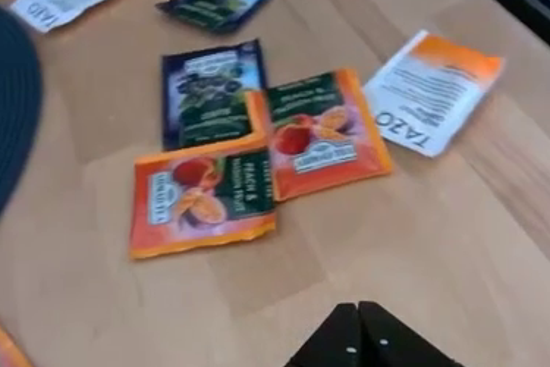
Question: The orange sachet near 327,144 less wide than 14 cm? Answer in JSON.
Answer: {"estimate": true}

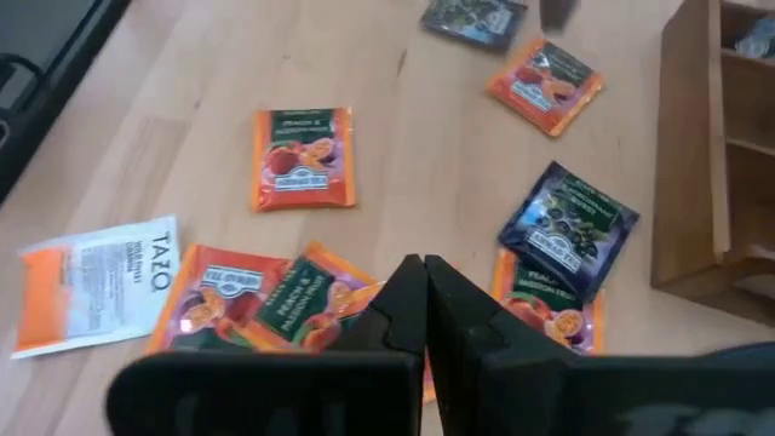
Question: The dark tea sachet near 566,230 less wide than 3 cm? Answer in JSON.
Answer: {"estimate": false}

